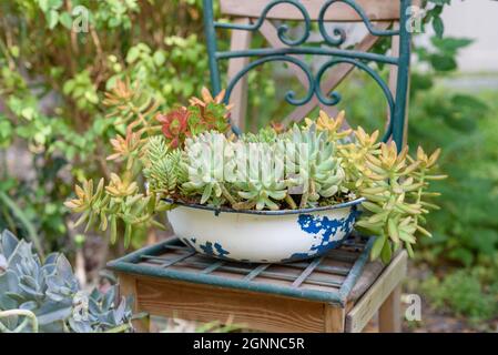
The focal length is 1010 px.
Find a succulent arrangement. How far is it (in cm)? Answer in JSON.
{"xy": [260, 173], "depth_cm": 140.0}
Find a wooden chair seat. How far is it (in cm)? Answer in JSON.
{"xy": [265, 290], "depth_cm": 143.5}
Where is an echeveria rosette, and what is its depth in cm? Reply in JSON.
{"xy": [313, 163], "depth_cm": 142.2}
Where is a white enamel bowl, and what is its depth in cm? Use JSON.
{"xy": [263, 232], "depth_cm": 146.9}
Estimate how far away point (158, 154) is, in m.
1.50
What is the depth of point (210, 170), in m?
1.41
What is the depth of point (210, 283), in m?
1.48
